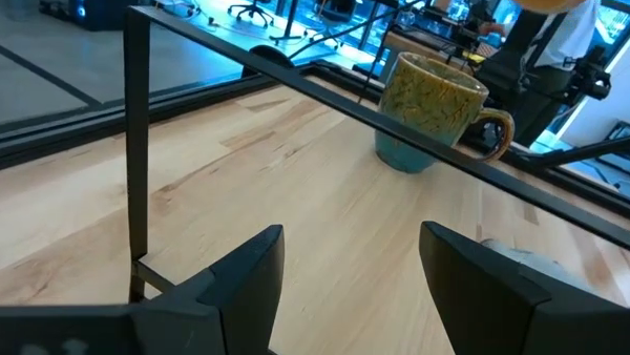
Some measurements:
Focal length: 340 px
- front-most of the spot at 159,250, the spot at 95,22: the spot at 159,250
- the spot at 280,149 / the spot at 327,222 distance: 5.4 inches
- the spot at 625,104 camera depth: 135.0 inches
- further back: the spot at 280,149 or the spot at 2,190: the spot at 280,149
